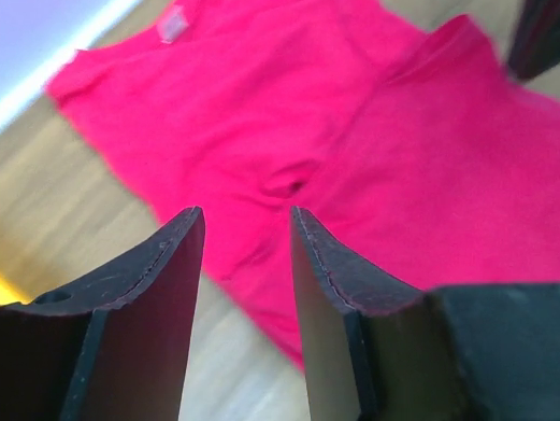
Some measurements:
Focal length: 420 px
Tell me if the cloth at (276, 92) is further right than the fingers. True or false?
true
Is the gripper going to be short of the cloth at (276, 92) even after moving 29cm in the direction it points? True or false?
false
